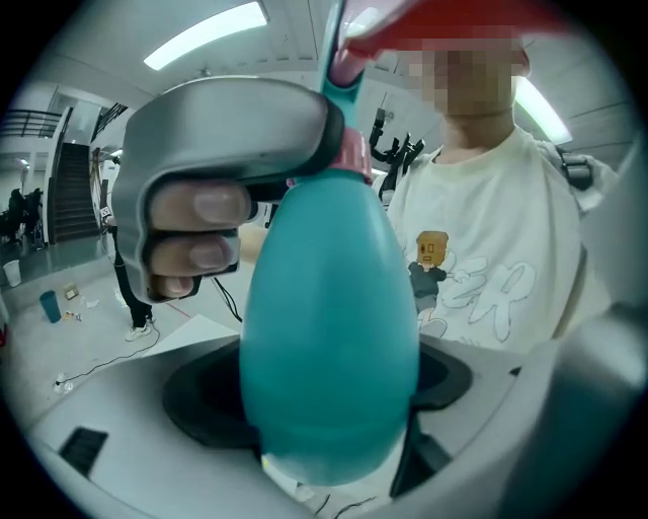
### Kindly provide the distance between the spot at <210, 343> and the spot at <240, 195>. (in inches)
About 4.7 inches

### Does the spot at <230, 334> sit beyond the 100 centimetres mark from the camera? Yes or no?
No

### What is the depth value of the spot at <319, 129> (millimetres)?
About 114 millimetres

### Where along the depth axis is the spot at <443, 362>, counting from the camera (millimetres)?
About 89 millimetres

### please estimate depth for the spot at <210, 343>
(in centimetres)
About 8.9 centimetres

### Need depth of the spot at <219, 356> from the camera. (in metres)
About 0.084 metres

